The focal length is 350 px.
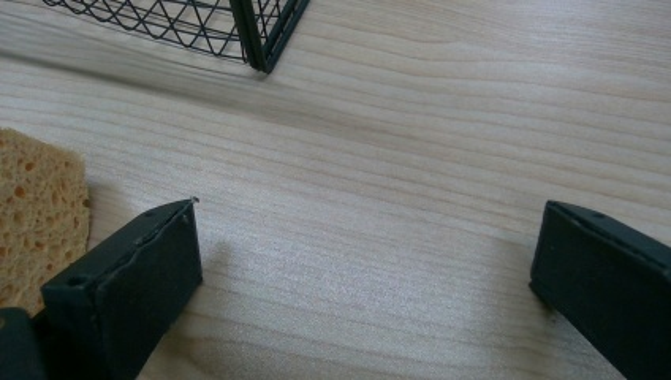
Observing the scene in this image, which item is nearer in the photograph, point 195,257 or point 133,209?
point 195,257

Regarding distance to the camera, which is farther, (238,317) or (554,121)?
(554,121)

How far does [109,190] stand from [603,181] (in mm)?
157

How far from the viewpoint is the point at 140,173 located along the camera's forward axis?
11.2cm

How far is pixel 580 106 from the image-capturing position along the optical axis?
0.122 meters

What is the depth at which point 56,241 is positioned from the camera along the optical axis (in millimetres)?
91

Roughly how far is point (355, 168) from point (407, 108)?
0.031 metres

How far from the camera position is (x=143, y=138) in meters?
0.118

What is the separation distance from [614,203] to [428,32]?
0.091 meters

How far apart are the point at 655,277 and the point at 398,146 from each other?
7.3cm

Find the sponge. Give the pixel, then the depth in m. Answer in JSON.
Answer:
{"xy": [35, 211], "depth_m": 0.085}

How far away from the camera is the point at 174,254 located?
2.88 inches

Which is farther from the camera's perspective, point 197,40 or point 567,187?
point 197,40

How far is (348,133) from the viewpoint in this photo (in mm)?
118

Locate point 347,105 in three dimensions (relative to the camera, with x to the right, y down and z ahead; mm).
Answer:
(4, -30, 123)

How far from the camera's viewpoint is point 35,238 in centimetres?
8.5

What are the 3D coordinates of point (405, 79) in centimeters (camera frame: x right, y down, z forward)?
(2.7, -4.1, 12.8)

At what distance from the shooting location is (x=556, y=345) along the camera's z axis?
0.088 meters
